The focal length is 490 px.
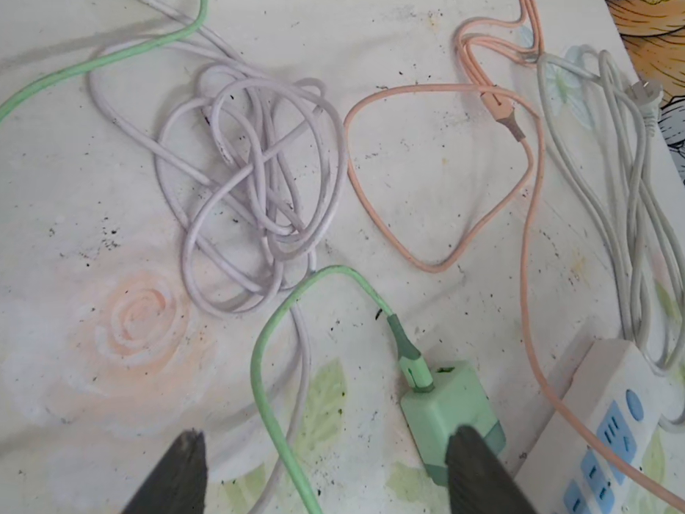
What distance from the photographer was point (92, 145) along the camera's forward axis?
0.205 meters

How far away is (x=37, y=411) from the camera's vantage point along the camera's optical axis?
0.184m

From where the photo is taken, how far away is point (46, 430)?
0.608 ft

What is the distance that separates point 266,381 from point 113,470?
6.8cm

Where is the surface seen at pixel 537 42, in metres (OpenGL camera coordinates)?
(0.174, 0.181, -0.425)

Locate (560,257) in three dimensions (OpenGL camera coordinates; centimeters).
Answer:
(16.6, 0.2, -38.6)

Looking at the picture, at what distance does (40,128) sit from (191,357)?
109mm

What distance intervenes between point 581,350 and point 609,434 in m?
0.065

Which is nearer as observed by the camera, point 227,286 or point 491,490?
point 491,490

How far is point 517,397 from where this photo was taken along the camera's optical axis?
33.2 cm

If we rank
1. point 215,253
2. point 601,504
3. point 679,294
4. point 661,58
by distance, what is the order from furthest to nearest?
point 661,58
point 679,294
point 601,504
point 215,253

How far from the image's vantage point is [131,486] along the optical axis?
0.199 metres

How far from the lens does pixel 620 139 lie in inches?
17.78

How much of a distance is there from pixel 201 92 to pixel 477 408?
0.679 feet

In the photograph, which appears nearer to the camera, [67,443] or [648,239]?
[67,443]

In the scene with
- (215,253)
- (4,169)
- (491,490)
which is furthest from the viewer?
(215,253)

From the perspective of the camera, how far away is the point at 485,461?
90 millimetres

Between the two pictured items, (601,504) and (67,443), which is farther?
(601,504)

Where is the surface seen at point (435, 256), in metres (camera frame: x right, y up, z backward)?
(0.056, 0.002, -0.310)

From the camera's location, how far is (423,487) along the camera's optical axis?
0.913 feet

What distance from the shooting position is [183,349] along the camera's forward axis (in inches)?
8.51

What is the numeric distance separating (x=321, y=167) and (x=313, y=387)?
106 mm

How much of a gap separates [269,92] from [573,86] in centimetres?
32.3
